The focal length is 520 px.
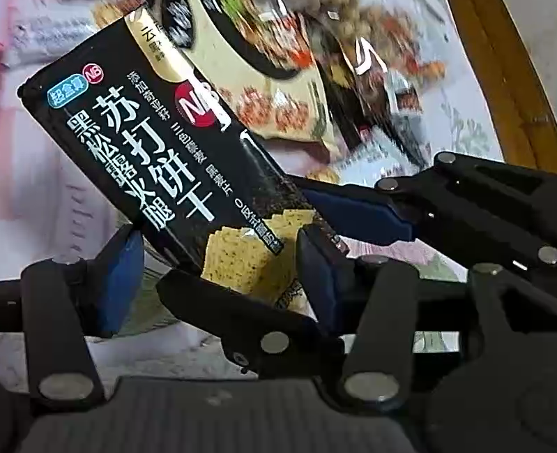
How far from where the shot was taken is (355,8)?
0.414m

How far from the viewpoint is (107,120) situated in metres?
0.155

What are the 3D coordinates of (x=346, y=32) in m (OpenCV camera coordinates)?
(0.058, -0.157, 0.406)

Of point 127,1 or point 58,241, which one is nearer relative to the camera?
point 58,241

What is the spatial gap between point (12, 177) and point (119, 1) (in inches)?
5.22

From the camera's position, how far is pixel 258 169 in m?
0.175

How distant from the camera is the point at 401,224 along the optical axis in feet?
0.559

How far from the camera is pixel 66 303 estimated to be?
0.287 feet

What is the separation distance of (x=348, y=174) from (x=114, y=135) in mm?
230

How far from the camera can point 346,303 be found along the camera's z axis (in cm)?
11.1

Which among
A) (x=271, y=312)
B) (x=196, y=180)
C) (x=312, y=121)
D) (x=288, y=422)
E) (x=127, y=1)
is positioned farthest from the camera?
(x=312, y=121)

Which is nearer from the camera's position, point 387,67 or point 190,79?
point 190,79

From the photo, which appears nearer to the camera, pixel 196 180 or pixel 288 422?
pixel 288 422

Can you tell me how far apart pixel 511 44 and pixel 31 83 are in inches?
70.16

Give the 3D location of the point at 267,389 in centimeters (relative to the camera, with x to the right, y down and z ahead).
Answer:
(-0.1, 2.1, 6.6)

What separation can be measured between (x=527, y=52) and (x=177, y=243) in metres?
1.732

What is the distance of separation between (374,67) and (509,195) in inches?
10.60

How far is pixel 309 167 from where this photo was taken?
38.6 centimetres

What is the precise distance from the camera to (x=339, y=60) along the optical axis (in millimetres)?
415

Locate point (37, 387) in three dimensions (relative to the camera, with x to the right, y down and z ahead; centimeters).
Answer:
(-3.1, 2.3, 6.3)

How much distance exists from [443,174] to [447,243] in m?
0.028

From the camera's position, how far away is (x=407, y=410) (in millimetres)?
64

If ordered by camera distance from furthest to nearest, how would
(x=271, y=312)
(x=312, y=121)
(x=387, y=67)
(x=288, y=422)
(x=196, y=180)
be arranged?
(x=387, y=67) → (x=312, y=121) → (x=196, y=180) → (x=271, y=312) → (x=288, y=422)
